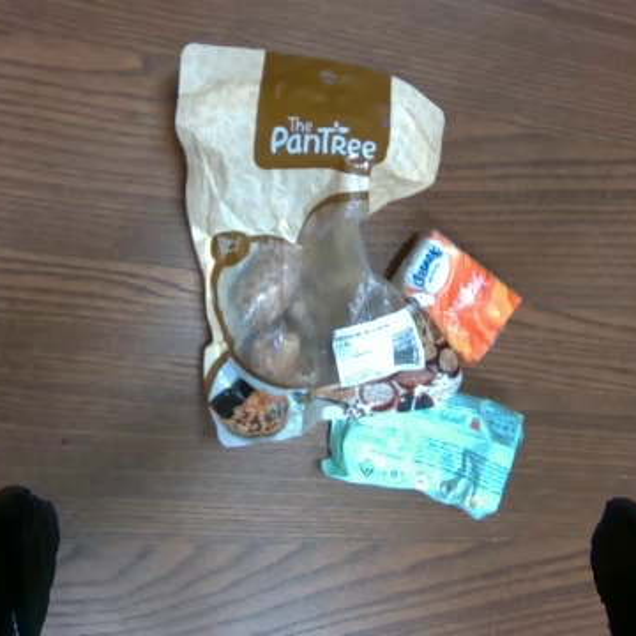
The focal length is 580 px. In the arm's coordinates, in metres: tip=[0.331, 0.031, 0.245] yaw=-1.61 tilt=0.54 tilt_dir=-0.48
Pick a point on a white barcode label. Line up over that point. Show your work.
White barcode label: pixel (377, 347)
Spot straight below the gripper: (211, 389)
Gap right in the picture ≈ 0.085 m
Gap up in the picture ≈ 0.025 m
Picture right, in the arm's axes = (cos(yaw), sin(yaw)) = (cos(-1.61), sin(-1.61)) = (-0.039, -0.999)
Picture up, in the arm's axes = (-sin(yaw), cos(yaw)) = (0.999, -0.039)
Move = gap right * picture right + gap up * picture up = 0.085 * (-0.039, -0.999) + 0.025 * (0.999, -0.039) = (0.022, -0.086) m
Target = tip + move = (0.331, 0.031) + (0.022, -0.086) = (0.353, -0.055) m
Distance to move = sqrt(0.022^2 + (-0.086)^2) = 0.089 m
Already lined up (within 0.02 m)? 0.089 >= 0.02, so no
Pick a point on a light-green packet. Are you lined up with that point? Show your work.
Light-green packet: pixel (440, 451)
Spot straight below the gripper: (211, 389)
Gap right in the picture ≈ 0.136 m
Gap up in the picture ≈ -0.038 m
Picture right, in the arm's axes = (cos(yaw), sin(yaw)) = (cos(-1.61), sin(-1.61)) = (-0.039, -0.999)
Picture up, in the arm's axes = (-sin(yaw), cos(yaw)) = (0.999, -0.039)
Move = gap right * picture right + gap up * picture up = 0.136 * (-0.039, -0.999) + (-0.038) * (0.999, -0.039) = (-0.043, -0.134) m
Target = tip + move = (0.331, 0.031) + (-0.043, -0.134) = (0.288, -0.103) m
Distance to move = sqrt((-0.043)^2 + (-0.134)^2) = 0.141 m
Lined up (within 0.02 m)? 0.141 >= 0.02, so no
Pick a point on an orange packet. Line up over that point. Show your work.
Orange packet: pixel (470, 302)
Spot straight below the gripper: (211, 389)
Gap right in the picture ≈ 0.154 m
Gap up in the picture ≈ 0.052 m
Picture right, in the arm's axes = (cos(yaw), sin(yaw)) = (cos(-1.61), sin(-1.61)) = (-0.039, -0.999)
Picture up, in the arm's axes = (-sin(yaw), cos(yaw)) = (0.999, -0.039)
Move = gap right * picture right + gap up * picture up = 0.154 * (-0.039, -0.999) + 0.052 * (0.999, -0.039) = (0.046, -0.156) m
Target = tip + move = (0.331, 0.031) + (0.046, -0.156) = (0.377, -0.125) m
Distance to move = sqrt(0.046^2 + (-0.156)^2) = 0.163 m
Already lined up (within 0.02 m)? 0.163 >= 0.02, so no
